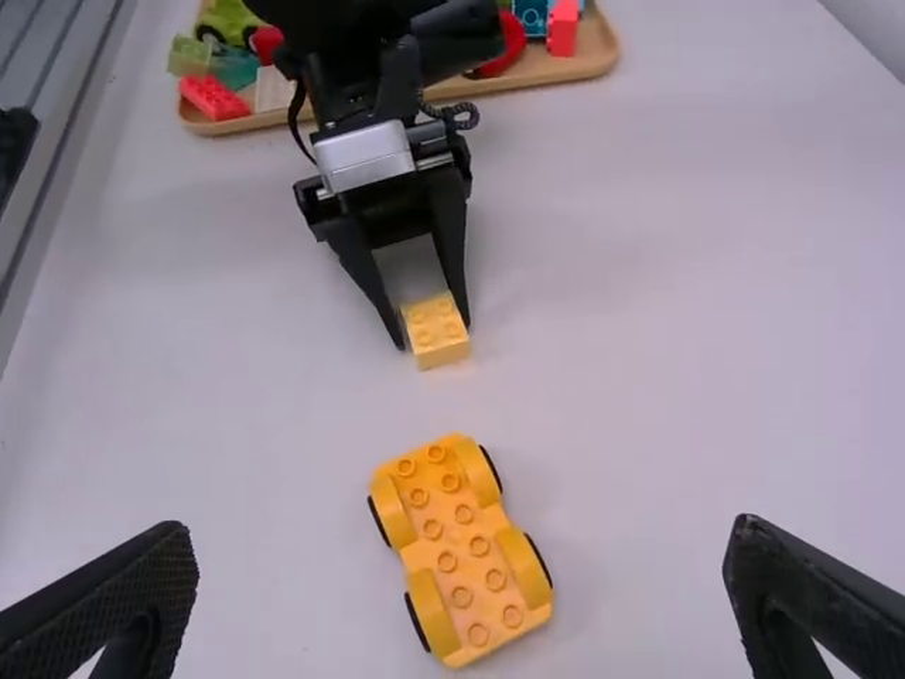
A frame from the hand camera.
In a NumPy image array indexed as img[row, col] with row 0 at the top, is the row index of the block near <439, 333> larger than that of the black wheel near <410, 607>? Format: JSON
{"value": "no"}
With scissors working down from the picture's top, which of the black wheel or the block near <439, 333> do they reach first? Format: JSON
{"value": "the block"}
